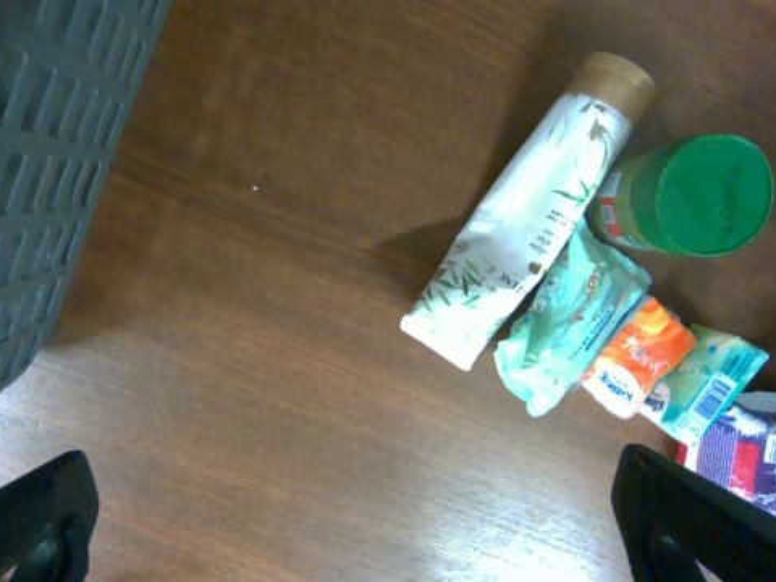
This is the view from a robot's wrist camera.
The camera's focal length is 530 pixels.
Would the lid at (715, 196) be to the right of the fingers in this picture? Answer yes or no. yes
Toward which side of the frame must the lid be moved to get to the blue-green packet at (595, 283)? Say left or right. left
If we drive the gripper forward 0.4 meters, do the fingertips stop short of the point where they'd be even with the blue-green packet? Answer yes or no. no
